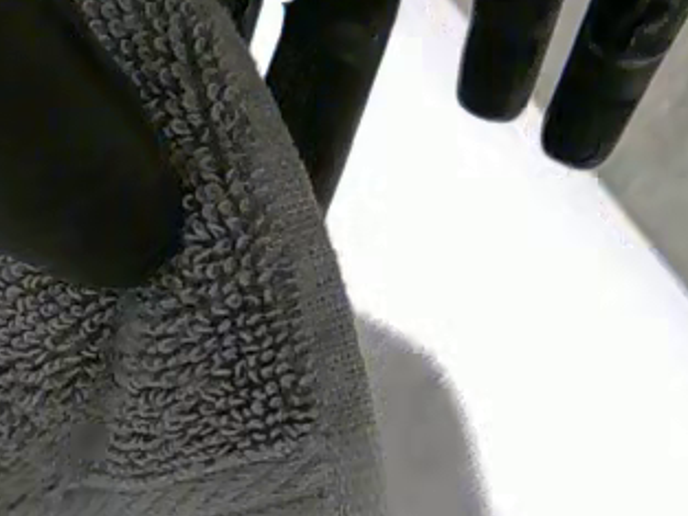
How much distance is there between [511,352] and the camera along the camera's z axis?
480 millimetres

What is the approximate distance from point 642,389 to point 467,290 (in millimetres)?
138

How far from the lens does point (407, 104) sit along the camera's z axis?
1.950 ft

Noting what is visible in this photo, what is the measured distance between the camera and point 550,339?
51.3 centimetres

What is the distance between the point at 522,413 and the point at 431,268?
0.302 ft

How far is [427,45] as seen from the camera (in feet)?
2.25

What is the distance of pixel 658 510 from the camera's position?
1.536 ft

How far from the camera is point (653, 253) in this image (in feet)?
2.27

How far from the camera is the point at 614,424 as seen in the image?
1.633 ft

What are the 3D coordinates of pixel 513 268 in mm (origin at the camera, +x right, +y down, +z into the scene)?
(100, 8, 540)

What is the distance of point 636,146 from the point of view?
27.97 inches

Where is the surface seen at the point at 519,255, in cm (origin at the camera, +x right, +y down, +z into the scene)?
(10.7, 0.0, 55.4)

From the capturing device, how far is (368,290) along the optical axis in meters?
0.44

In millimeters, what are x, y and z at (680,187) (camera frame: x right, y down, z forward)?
(249, -50, 690)
